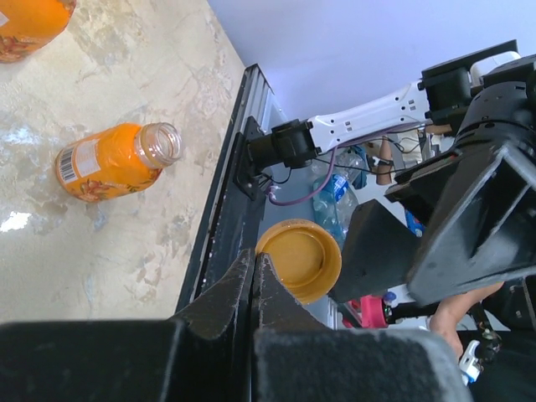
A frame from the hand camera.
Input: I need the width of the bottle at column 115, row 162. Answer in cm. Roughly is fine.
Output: It measures about 6cm.
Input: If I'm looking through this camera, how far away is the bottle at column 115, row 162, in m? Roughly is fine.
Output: Depth: 0.28m.
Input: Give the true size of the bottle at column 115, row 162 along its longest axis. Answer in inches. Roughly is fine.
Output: I'd say 5in.
